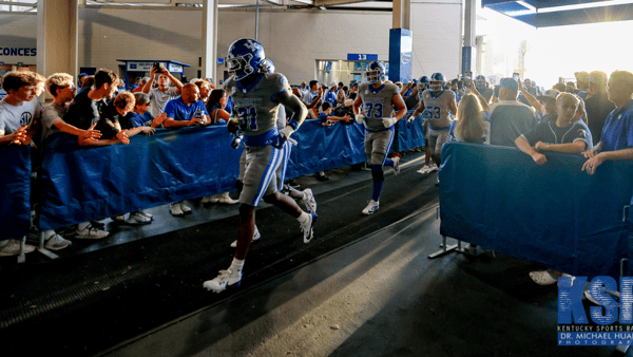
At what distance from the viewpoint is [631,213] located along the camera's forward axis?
295cm

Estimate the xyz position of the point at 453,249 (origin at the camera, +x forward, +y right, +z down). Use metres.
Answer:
(4.65, 1.61, 0.84)

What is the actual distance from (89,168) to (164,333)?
272 centimetres

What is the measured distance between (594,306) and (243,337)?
285cm

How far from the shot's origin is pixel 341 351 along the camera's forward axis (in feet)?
9.02

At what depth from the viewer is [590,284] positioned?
3400 mm

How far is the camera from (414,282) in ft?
12.6

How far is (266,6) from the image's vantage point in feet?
83.4

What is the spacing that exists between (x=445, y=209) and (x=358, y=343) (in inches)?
85.7

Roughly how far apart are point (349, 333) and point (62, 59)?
1418cm

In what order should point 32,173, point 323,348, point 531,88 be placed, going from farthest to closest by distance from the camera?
1. point 531,88
2. point 32,173
3. point 323,348

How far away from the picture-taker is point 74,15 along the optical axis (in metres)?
13.2

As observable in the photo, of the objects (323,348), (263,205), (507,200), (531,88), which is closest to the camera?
(323,348)

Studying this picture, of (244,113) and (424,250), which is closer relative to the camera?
(244,113)

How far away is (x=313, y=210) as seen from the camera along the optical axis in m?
5.15

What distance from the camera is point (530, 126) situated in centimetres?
436

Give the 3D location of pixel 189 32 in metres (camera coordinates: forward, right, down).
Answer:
(25.45, -8.22, -9.45)

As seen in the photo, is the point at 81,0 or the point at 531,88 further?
the point at 81,0

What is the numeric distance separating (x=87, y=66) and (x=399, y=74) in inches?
884

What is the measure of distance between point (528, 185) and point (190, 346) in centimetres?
318

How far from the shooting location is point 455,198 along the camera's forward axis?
171 inches

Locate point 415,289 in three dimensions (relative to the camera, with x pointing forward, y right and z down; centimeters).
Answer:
(368, 92, 104)

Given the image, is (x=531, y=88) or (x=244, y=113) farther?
(x=531, y=88)
